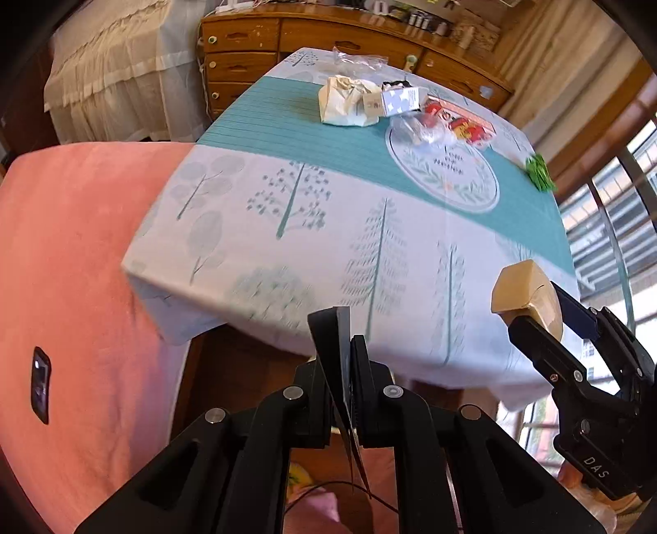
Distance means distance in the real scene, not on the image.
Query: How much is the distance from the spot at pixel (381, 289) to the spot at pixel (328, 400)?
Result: 6 in
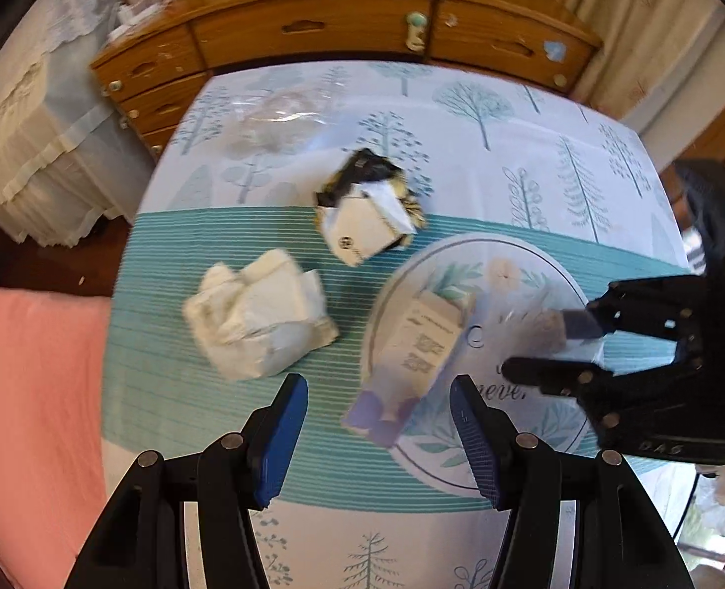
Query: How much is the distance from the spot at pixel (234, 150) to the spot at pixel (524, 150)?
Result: 12 in
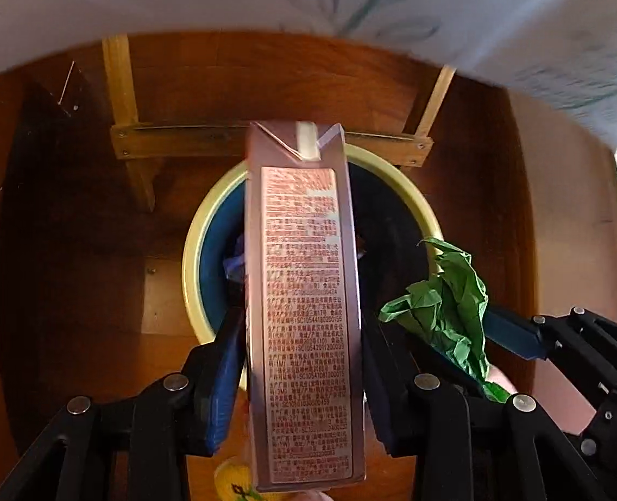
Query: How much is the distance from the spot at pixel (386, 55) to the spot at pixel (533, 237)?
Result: 20 in
